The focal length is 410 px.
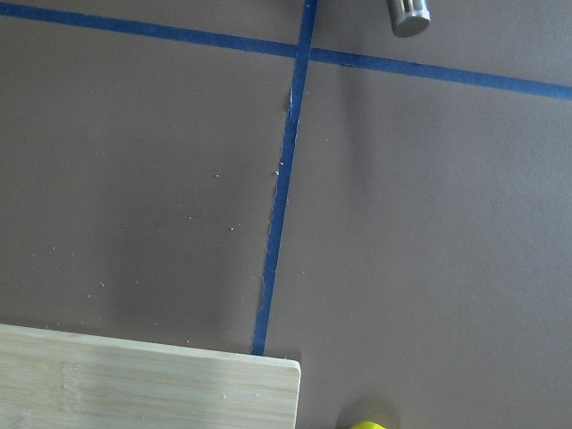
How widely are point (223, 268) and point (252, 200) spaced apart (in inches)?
2.30

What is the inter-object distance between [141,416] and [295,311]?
0.142 metres

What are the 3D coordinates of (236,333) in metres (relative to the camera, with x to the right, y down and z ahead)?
(-0.040, 0.096, 0.329)

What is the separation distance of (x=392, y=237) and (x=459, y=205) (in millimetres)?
59

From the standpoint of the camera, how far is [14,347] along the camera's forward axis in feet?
1.028

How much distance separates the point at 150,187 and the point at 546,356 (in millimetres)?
343

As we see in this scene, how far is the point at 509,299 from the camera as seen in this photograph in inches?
12.92

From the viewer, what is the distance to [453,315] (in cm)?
32.8

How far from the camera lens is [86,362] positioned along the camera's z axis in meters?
0.315

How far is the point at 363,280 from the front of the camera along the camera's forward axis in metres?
0.328

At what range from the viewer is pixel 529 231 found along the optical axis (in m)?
0.327

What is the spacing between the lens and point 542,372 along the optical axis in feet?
1.079

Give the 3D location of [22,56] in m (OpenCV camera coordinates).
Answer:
(-0.209, -0.124, 0.325)

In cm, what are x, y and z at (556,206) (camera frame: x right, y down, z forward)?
(21.3, -0.5, 32.7)

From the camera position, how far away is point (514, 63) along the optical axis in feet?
1.064

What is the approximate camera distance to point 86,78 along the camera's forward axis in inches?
12.79

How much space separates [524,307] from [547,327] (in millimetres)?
25

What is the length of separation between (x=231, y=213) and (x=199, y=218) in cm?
2.5
